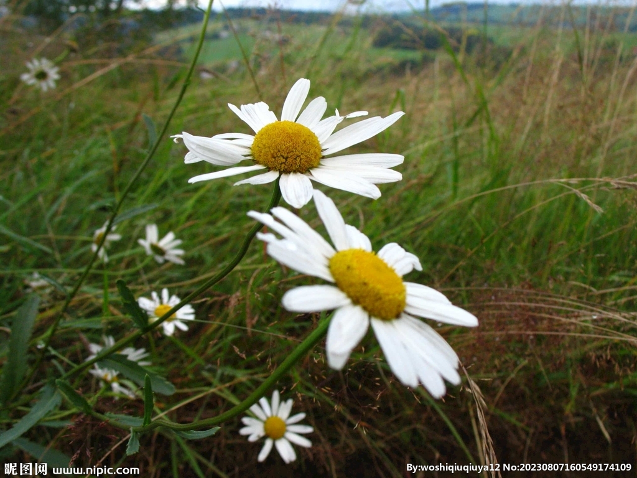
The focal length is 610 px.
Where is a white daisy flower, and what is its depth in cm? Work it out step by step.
Position in the image: (298, 149)
Edges: (176, 139), (403, 157)
Span in the image = sqrt((403 - 176)^2 + (157 - 139)^2) = 228 px
Physical span: about 4.7 cm
Depth = focal length * physical span / span in the image = 610 * 4.7 / 228 = 12.6 cm
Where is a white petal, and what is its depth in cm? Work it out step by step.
Position in the image: (358, 132)
Edges: (323, 149), (404, 112)
Span in the image = sqrt((404 - 323)^2 + (149 - 112)^2) = 89 px
Physical span: about 1.9 cm
Depth = focal length * physical span / span in the image = 610 * 1.9 / 89 = 13.0 cm
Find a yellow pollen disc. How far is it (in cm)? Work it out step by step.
Position in the image: (369, 282)
Edges: (335, 254), (402, 311)
Span in the image = sqrt((402 - 335)^2 + (311 - 254)^2) = 88 px
Physical span: about 1.5 cm
Depth = focal length * physical span / span in the image = 610 * 1.5 / 88 = 10.4 cm
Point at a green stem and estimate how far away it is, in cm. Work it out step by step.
Position in the image: (190, 296)
Edges: (61, 376), (280, 199)
Span in the image = sqrt((280 - 61)^2 + (376 - 199)^2) = 282 px
Physical span: about 5.6 cm
Depth = focal length * physical span / span in the image = 610 * 5.6 / 282 = 12.1 cm
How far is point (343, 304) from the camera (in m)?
0.097
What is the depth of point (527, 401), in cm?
19.9
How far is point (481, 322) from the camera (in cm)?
18.4
